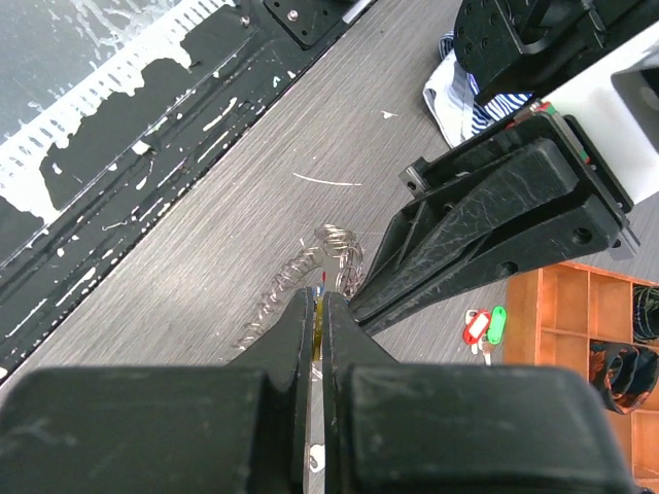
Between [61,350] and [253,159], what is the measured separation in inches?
9.55

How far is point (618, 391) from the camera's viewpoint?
0.491 metres

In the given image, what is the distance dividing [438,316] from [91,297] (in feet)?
1.183

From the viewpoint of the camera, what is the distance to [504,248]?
17.7 centimetres

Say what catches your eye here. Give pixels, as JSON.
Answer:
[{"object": "keyring", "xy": [281, 289]}]

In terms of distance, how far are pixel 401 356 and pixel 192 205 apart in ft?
0.898

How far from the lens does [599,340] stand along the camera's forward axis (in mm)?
507

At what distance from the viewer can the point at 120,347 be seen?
1.141 feet

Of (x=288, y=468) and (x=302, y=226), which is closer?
(x=288, y=468)

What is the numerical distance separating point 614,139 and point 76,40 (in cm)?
41.8

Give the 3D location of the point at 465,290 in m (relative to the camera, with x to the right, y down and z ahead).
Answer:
(0.067, 0.019, 0.191)

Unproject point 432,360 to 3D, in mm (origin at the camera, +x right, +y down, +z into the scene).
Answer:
(126, 126, 466)

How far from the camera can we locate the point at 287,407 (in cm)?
6.6

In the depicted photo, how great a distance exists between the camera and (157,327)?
361 mm

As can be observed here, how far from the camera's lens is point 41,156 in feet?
1.113

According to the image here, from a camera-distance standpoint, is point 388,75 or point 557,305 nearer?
point 388,75

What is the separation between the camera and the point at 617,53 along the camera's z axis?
0.482 ft

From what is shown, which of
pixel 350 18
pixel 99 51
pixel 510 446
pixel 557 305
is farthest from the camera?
pixel 557 305
